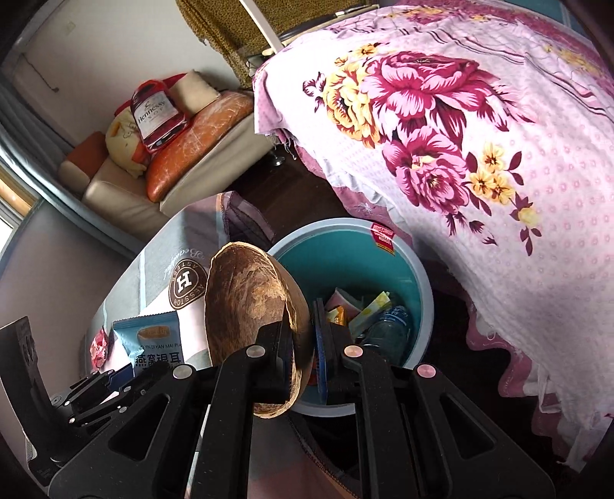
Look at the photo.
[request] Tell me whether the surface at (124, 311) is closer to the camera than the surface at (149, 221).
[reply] Yep.
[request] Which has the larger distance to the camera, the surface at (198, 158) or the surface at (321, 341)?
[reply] The surface at (198, 158).
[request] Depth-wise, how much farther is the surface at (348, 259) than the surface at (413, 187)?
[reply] 91 mm.
